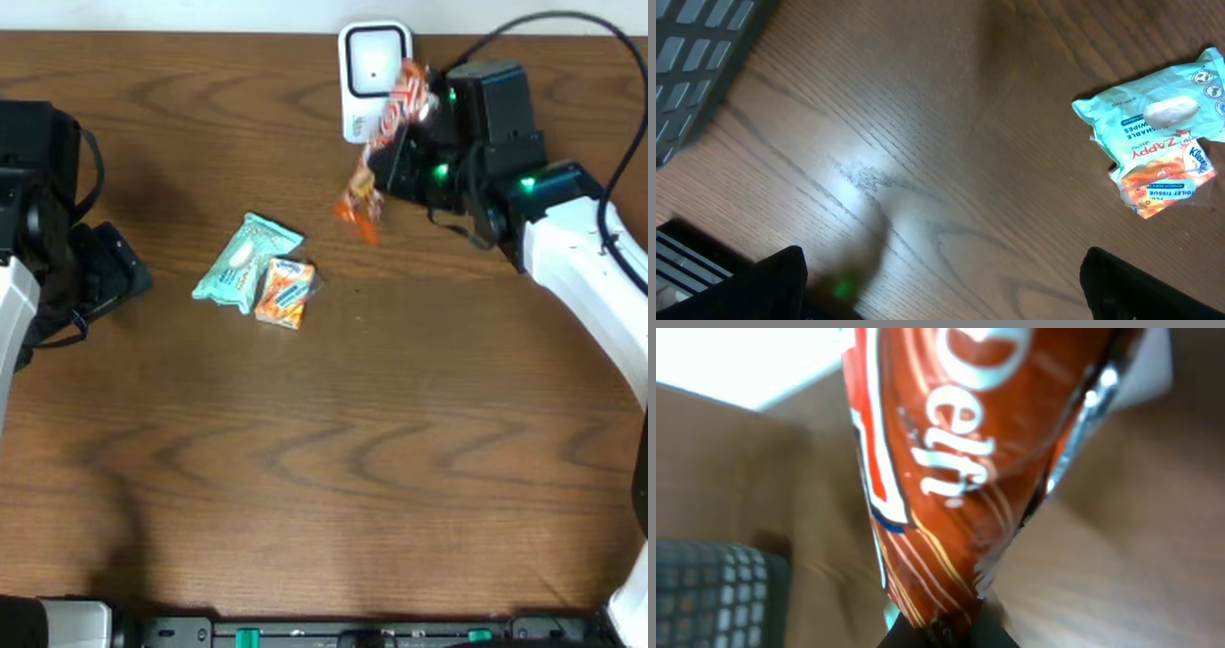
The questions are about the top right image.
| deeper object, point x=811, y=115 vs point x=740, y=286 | Point x=811, y=115 |
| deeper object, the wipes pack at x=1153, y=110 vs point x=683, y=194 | Point x=683, y=194 |
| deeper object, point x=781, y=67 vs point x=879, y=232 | Point x=879, y=232 |
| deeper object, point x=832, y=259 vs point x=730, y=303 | Point x=832, y=259 |
